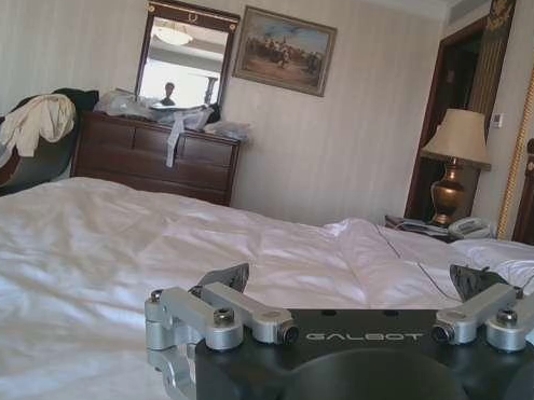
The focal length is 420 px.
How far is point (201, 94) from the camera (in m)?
3.60
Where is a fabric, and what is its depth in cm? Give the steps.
Pixel: (48, 115)
Edge pixels: (25, 104), (49, 142)
Size in the image = √((49 − 25)² + (142 − 104)²) = 45 px
True size ≈ 29.7 cm
Depth = focal length × true size / size in the image = 420 × 29.7 / 45 = 277.2 cm
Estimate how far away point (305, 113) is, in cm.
379.7
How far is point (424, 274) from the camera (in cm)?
107.0
